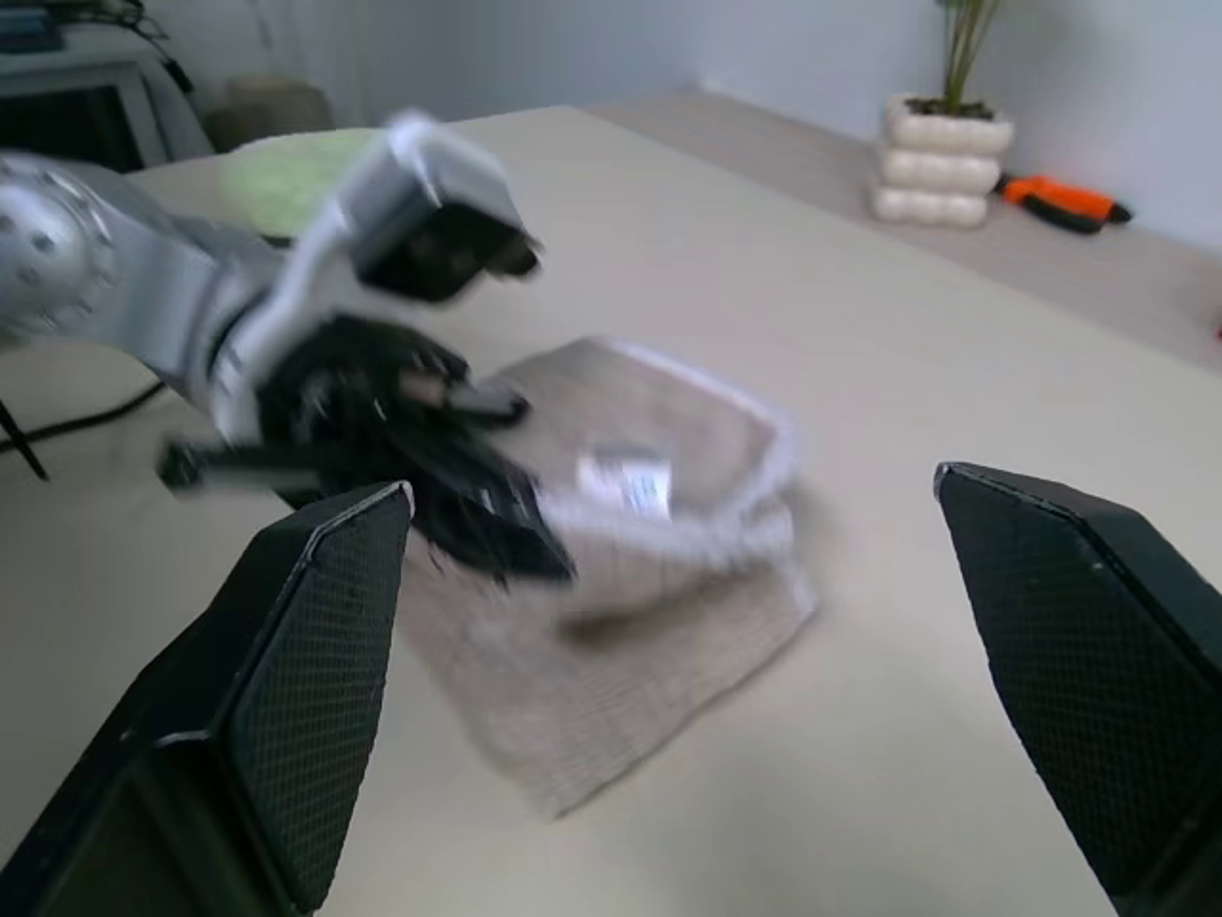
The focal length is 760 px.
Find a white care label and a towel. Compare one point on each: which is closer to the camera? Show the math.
White care label: at (621, 476), depth ≈ 29.9 cm
Towel: at (569, 679), depth ≈ 24.7 cm
Compare the depths: 24.7 < 29.9
Answer: towel
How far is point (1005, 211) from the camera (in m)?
0.625
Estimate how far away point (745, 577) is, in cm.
28.0
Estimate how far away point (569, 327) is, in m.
0.424
